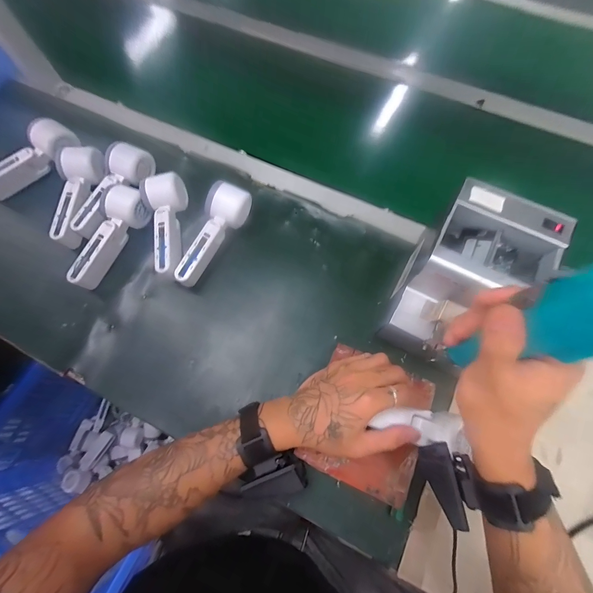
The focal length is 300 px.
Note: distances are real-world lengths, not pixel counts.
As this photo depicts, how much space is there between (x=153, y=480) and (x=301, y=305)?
0.884ft

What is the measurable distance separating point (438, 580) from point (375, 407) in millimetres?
215

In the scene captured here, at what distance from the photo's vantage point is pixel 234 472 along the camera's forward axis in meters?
0.320

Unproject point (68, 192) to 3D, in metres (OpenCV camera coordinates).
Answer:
(-0.335, -0.154, 0.448)

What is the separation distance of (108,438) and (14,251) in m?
0.591

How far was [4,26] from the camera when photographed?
1.749ft

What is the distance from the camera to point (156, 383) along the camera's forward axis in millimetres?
405

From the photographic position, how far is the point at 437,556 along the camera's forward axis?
340 millimetres

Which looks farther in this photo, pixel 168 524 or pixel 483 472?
pixel 168 524

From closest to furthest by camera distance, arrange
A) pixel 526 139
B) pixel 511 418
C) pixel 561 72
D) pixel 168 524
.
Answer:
pixel 511 418, pixel 168 524, pixel 526 139, pixel 561 72

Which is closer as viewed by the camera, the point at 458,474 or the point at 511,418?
the point at 511,418

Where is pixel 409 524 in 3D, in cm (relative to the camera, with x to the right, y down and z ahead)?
(13.2, 26.4, 35.4)

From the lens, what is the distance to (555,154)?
50.6 cm

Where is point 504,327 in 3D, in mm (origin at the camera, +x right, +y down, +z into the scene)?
(140, 21, 205)

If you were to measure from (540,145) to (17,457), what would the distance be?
4.300ft

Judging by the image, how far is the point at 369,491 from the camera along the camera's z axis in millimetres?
333

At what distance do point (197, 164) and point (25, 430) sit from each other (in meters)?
0.782

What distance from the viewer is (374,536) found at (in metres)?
0.353

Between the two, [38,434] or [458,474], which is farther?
[38,434]

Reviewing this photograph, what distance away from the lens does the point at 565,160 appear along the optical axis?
0.499 metres

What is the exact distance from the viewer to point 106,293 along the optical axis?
1.481 feet

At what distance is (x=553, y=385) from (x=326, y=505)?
281mm

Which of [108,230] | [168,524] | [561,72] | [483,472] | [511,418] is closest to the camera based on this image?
[511,418]
